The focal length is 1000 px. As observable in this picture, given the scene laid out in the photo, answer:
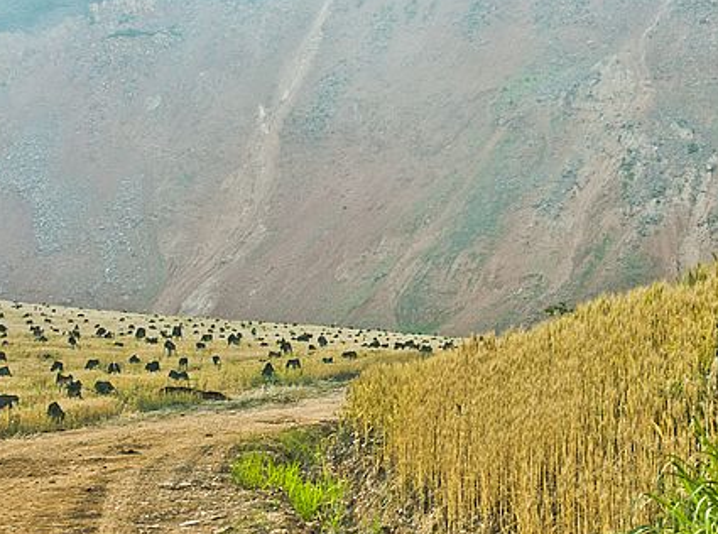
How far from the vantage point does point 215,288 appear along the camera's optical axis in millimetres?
65484

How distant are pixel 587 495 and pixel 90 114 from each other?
263 ft

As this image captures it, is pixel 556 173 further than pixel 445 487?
Yes

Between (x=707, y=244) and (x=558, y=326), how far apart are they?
45551 millimetres

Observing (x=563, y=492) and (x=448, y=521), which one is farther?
(x=448, y=521)

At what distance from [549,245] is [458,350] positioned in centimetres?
4583

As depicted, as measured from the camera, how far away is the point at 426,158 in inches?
2651

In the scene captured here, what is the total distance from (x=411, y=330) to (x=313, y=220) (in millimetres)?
14553

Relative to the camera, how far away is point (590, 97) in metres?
63.4

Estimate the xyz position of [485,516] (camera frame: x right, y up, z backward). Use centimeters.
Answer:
(93, -182, -733)

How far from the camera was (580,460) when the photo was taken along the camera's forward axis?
669cm

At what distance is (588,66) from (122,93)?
38.1 m

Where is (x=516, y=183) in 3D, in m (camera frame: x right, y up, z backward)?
(9.82, 5.22, -61.53)

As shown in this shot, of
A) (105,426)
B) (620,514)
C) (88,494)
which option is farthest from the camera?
(105,426)

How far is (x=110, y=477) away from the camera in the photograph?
35.1 ft

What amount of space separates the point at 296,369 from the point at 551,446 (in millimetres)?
19001

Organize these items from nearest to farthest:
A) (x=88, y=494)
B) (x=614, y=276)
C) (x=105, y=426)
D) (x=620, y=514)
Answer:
(x=620, y=514), (x=88, y=494), (x=105, y=426), (x=614, y=276)

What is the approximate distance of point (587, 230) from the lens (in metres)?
56.8

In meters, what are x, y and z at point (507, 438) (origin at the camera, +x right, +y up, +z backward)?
(1.12, -1.29, -7.48)

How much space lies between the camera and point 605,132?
61067 mm

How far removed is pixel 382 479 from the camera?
389 inches

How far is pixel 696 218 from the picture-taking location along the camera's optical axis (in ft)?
180

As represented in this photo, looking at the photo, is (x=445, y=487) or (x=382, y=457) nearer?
(x=445, y=487)
